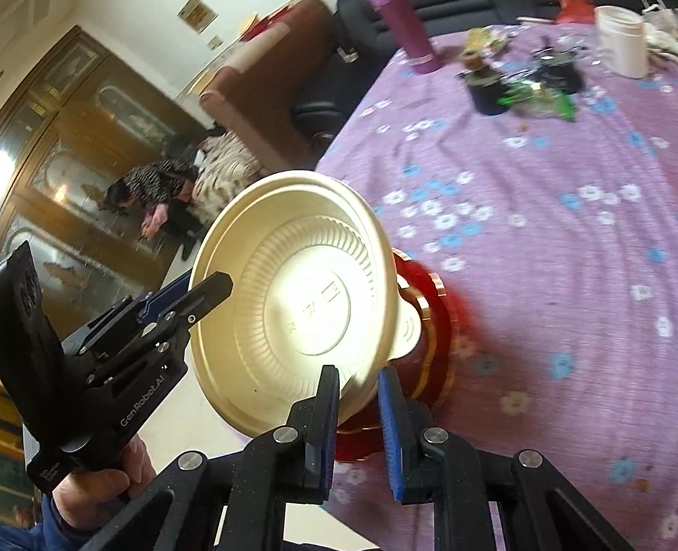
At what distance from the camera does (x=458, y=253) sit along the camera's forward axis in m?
0.308

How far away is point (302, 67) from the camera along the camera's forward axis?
1.332m

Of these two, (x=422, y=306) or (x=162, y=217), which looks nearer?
(x=422, y=306)

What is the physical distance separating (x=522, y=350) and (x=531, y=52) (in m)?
0.515

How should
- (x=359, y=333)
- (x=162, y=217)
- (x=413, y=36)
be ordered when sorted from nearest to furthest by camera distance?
(x=359, y=333) → (x=413, y=36) → (x=162, y=217)

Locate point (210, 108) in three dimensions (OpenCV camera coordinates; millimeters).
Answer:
(-580, -754, 1171)

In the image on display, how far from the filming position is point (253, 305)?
207mm

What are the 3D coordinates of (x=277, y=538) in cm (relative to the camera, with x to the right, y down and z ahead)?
(-1.4, 5.5, 4.7)

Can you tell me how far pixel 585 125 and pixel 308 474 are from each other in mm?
446

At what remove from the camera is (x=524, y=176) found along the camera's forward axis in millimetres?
297

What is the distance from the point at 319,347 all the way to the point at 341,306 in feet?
0.092

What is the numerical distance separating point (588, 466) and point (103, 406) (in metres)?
0.319

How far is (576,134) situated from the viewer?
272mm

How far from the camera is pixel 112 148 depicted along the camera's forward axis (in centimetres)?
223.1

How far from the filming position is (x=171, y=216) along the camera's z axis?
85.32 inches

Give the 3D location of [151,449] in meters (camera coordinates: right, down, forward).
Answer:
(-1.437, 1.272, 1.761)

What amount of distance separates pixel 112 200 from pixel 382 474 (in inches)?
102.36

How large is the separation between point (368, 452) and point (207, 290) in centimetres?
17.5

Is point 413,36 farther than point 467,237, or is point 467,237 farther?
point 413,36

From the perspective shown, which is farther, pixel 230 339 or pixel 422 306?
pixel 422 306

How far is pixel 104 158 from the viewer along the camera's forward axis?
2.185 meters

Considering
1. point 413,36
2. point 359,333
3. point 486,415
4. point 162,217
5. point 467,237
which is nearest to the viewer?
point 359,333

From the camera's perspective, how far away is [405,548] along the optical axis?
0.629 ft
